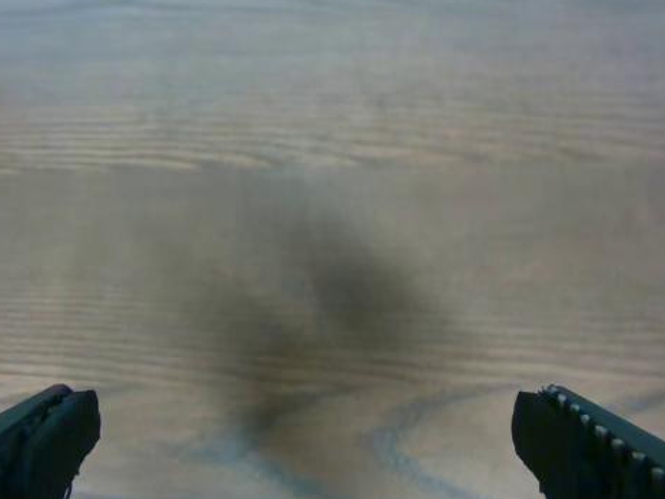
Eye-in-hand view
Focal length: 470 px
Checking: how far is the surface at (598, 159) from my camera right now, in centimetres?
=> 39.1
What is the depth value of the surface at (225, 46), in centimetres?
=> 46.5
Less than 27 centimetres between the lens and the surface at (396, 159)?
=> No.
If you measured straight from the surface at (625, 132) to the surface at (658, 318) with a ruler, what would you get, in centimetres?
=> 17.0
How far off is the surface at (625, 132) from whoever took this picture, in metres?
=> 0.406
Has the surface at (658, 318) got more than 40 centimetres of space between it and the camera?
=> No.
